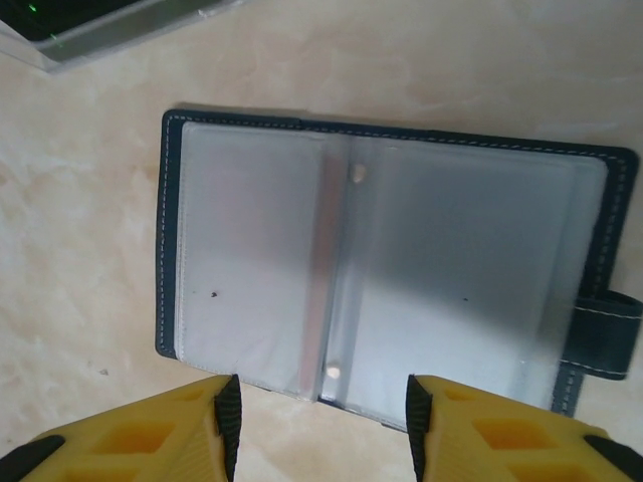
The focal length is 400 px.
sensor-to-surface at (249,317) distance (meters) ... 0.15
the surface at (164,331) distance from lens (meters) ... 0.17
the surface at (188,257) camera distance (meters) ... 0.15
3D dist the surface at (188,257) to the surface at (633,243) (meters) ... 0.15
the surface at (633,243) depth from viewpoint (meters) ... 0.11
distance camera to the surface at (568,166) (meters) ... 0.11
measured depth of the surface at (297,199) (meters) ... 0.13
